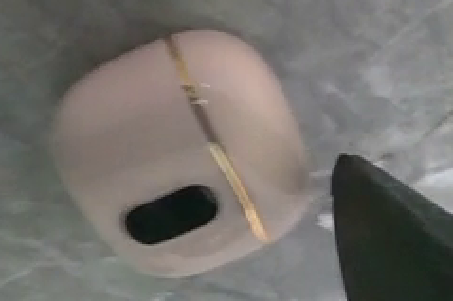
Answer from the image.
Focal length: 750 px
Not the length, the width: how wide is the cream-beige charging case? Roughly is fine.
43 mm
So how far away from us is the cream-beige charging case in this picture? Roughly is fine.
130 mm
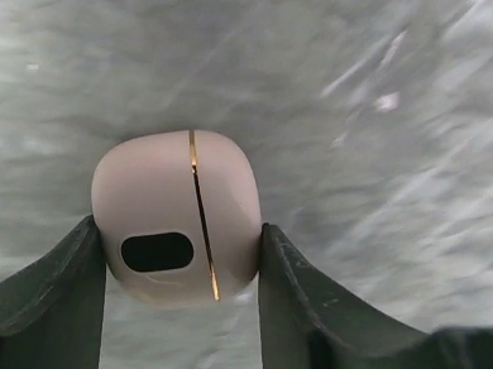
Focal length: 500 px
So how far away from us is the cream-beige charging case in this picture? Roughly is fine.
129 mm
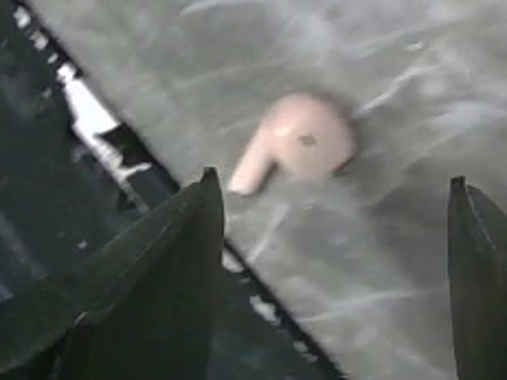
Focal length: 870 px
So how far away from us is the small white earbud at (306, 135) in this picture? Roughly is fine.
172 mm
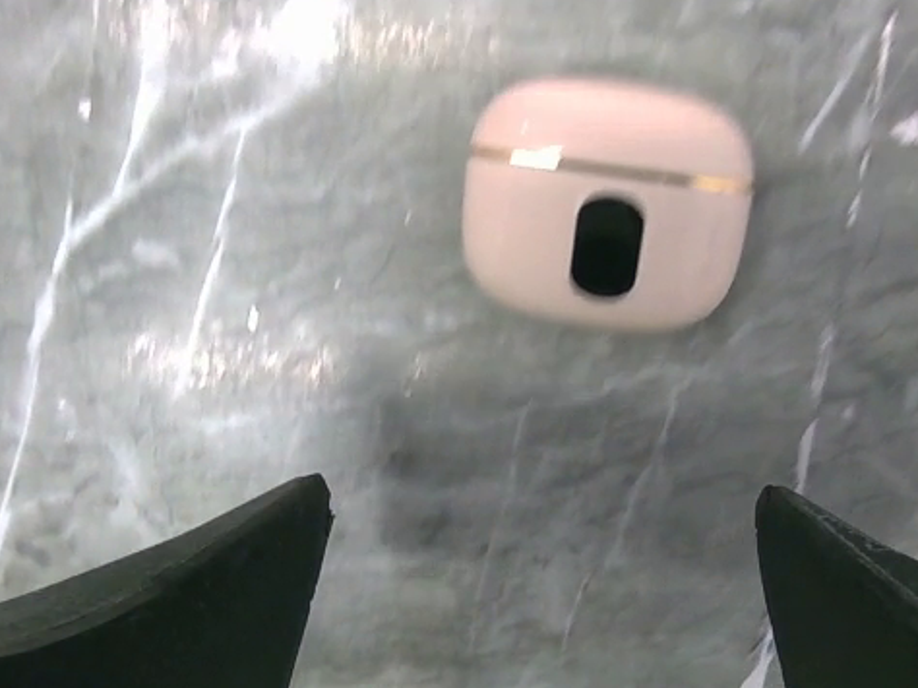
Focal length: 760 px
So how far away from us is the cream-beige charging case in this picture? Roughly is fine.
132 mm
